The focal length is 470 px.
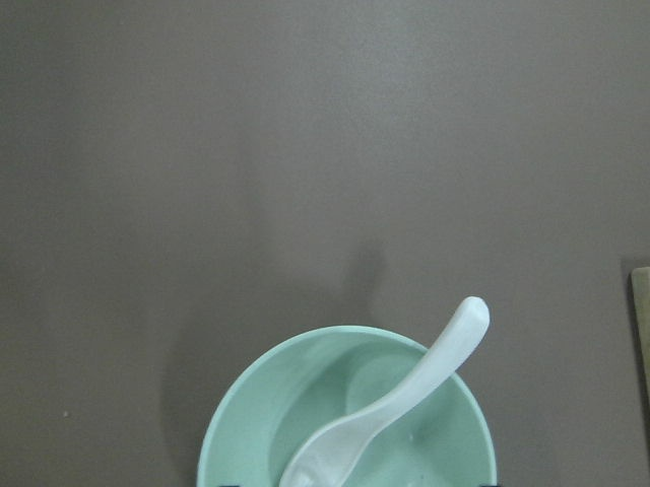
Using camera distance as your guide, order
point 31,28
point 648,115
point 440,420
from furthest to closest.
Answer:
point 648,115, point 31,28, point 440,420

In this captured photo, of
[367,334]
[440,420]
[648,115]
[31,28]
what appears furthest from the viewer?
[648,115]

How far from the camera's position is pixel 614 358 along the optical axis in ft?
0.955

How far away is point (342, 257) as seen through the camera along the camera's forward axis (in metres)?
0.279

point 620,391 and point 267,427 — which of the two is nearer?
point 267,427

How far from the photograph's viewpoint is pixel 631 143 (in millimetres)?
315

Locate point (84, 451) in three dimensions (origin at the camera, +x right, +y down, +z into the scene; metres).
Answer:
(-0.127, 0.108, 0.248)

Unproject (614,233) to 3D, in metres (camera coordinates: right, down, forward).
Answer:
(0.186, -0.008, 0.303)

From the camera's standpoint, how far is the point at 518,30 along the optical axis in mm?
316

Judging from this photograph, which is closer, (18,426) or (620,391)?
(18,426)

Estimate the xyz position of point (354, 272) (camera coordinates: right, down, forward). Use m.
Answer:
(0.017, 0.015, 0.279)

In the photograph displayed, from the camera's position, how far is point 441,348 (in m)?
0.217

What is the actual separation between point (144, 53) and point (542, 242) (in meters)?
0.269

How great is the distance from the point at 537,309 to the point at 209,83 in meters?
0.242

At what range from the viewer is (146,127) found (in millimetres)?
275

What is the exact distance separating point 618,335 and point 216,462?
24.9 cm

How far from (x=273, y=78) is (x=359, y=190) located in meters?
0.086

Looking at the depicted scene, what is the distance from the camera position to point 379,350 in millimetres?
245

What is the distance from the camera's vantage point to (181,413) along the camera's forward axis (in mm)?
256

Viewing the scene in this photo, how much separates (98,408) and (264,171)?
0.159 metres

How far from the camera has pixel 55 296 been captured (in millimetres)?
256

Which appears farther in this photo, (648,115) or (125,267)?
(648,115)

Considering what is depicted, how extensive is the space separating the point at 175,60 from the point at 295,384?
0.202 meters
